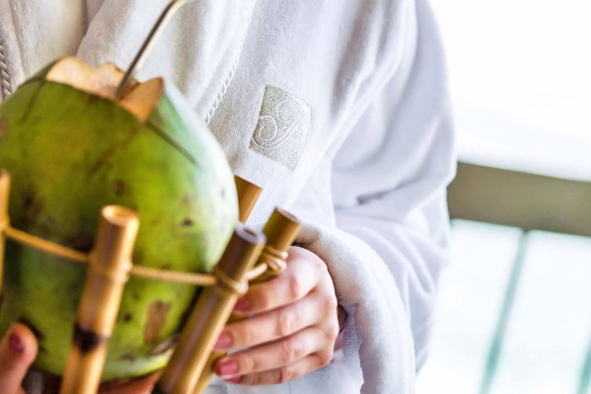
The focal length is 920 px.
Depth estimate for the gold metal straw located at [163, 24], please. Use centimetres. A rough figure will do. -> Approx. 53 cm.
